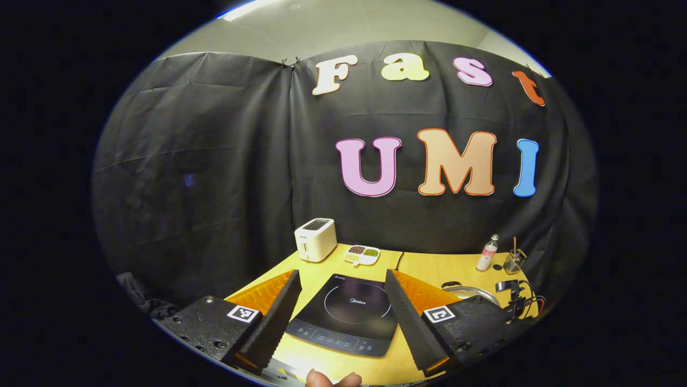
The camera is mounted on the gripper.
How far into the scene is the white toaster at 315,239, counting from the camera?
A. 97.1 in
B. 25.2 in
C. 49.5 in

B

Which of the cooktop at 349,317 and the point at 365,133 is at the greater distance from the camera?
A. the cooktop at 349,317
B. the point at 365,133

B

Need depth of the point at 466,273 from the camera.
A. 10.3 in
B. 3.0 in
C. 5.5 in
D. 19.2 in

D

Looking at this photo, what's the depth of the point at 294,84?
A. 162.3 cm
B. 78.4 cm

B

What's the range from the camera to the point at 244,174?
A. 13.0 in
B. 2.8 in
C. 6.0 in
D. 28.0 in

D

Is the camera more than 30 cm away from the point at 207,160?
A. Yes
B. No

A

